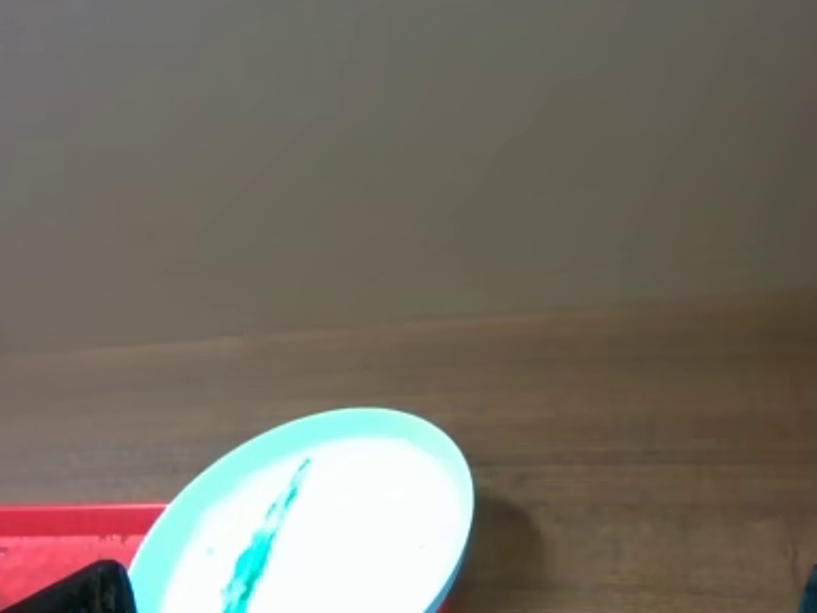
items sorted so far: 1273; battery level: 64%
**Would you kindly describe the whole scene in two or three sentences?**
A pale mint dish with a bright white, glare-lit middle and a teal streak sits tilted beside a red tray-like object on a brown wood-grain surface. A plain grey-brown wall or panel fills the background. Small parts of dark objects show at the lower left and right edges.

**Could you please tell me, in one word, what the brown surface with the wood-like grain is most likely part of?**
Table

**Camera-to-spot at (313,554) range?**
355 millimetres

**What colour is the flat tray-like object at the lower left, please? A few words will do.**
Bright red

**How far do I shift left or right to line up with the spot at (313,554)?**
Left by 80 millimetres

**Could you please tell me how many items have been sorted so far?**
1273 items

